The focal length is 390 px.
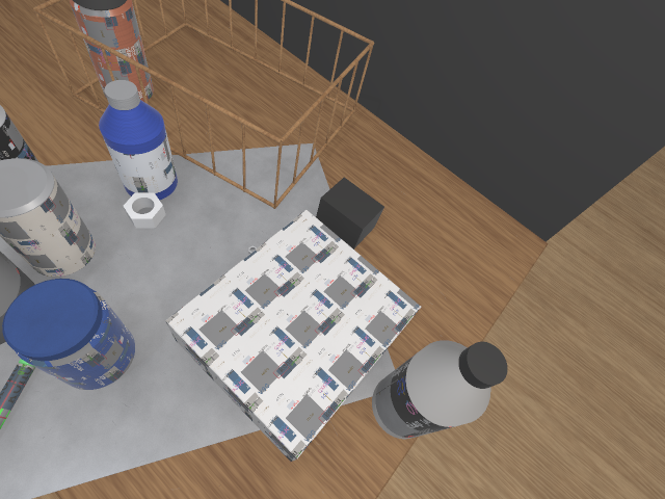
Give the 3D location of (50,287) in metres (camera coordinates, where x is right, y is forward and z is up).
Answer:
(-0.224, 0.310, -0.030)

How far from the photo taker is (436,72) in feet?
2.051

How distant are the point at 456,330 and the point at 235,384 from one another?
0.279 m

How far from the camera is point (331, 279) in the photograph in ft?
1.372

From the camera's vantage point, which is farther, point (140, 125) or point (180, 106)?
point (180, 106)

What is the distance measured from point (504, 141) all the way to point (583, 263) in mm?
1207

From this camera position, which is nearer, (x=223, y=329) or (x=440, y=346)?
(x=440, y=346)

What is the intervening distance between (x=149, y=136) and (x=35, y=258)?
0.166 m

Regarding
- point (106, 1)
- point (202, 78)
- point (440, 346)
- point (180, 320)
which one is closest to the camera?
point (440, 346)

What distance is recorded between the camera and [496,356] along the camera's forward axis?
0.276m

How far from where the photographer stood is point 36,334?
0.291 metres

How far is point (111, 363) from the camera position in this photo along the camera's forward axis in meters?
0.353

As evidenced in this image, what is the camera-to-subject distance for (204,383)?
15.83 inches

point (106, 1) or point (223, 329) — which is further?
point (106, 1)

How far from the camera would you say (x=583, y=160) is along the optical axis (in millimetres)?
556

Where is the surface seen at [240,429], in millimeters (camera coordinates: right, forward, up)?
(-91, 387, -178)

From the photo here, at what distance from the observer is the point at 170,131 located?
0.565 meters

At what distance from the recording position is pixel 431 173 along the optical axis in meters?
0.618

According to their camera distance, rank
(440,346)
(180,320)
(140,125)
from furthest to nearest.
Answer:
(140,125), (180,320), (440,346)

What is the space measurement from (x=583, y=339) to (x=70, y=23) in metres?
1.657

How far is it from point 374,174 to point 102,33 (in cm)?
39.2

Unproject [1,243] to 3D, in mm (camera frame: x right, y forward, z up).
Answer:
(-370, 437, 6)

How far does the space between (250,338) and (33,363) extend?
16.7 cm
